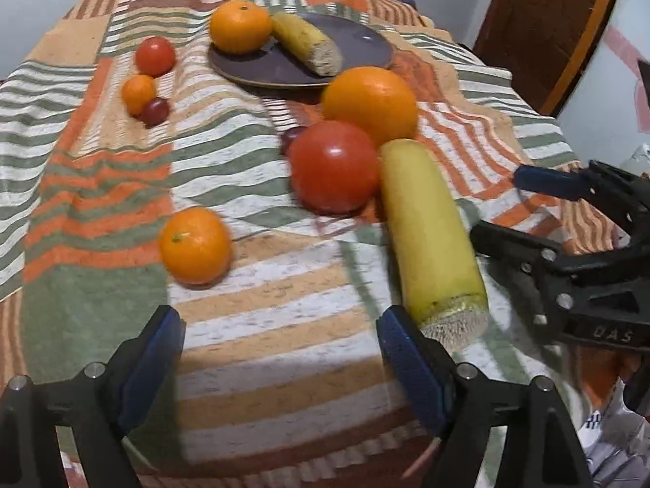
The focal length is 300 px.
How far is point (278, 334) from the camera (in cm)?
11.9
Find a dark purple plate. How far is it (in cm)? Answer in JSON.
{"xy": [271, 67], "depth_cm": 26.4}
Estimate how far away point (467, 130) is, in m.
0.20
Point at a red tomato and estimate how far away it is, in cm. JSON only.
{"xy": [334, 159], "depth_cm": 13.7}
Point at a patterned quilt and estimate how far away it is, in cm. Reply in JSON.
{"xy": [282, 433], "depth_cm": 8.8}
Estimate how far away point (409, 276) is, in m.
0.11
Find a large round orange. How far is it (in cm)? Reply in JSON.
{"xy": [372, 97], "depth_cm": 15.1}
